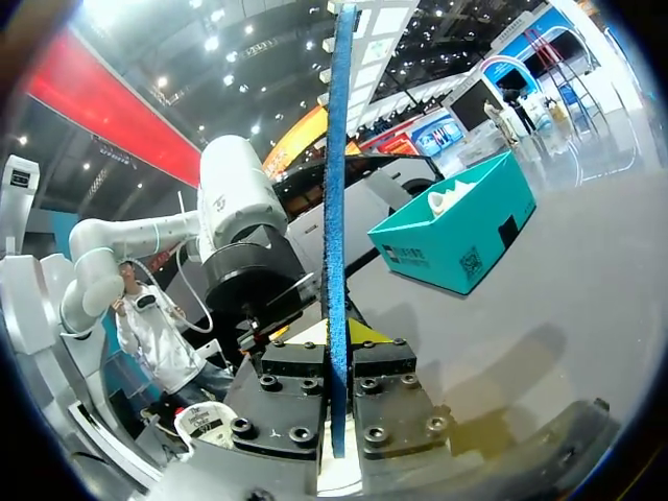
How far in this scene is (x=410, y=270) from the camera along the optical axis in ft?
1.643

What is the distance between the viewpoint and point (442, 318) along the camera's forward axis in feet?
1.018

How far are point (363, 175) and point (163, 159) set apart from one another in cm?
544.9

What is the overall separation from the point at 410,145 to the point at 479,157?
8.673ft

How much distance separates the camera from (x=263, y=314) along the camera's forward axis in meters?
0.204

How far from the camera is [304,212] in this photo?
8.568ft

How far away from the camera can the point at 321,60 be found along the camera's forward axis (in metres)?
5.017

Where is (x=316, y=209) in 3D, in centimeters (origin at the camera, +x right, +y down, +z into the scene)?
(-22.8, -36.4, 253.2)

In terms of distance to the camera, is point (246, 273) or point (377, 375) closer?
point (377, 375)

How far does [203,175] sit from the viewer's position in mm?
267

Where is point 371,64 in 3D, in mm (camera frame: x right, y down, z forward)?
(1191, -6096, 5786)

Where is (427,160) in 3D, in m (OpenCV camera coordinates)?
(1.272, -1.128, 2.772)

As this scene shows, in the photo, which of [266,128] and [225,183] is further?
[266,128]

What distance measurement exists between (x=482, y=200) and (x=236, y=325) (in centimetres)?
281.1

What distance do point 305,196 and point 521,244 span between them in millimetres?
2589

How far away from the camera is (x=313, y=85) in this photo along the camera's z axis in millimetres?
5831

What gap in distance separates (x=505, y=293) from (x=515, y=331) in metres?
0.080

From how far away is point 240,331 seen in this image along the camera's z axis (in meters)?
2.402

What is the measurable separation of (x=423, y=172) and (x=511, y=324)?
2.903 m

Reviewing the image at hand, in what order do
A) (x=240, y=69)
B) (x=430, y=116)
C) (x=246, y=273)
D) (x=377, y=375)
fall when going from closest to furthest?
1. (x=377, y=375)
2. (x=246, y=273)
3. (x=240, y=69)
4. (x=430, y=116)

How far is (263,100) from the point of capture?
5.397m

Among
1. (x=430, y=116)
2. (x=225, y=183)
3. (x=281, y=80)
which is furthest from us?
(x=430, y=116)

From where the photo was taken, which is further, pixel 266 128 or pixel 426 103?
pixel 426 103
